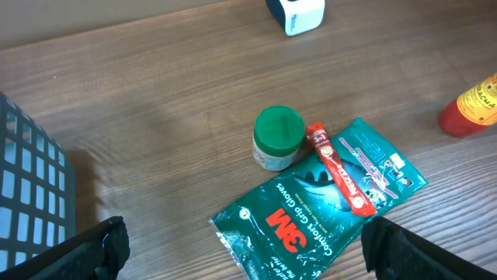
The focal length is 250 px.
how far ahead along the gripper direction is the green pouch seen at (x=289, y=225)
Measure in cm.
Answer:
The green pouch seen at (x=289, y=225): 18.1 cm.
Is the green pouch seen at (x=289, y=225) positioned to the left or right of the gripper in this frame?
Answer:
Right, no doubt.
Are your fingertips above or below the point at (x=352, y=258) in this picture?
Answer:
In the picture, the fingertips are above the point at (x=352, y=258).
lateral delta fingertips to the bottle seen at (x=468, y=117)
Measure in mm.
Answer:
Roughly 328 mm right.
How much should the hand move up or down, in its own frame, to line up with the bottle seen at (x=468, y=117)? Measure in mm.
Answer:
Move the gripper 60 mm down.
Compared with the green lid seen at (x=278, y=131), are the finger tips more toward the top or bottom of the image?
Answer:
The finger tips are nearer the bottom of the image than the green lid seen at (x=278, y=131).
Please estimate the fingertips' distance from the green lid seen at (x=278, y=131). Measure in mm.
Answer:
237 mm, roughly.
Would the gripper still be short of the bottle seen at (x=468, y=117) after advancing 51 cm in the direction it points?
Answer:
no
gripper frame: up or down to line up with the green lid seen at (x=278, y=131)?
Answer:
It's down.
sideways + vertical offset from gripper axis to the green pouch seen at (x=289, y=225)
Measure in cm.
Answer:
You'd move 5.4 cm right and 17.8 cm down.
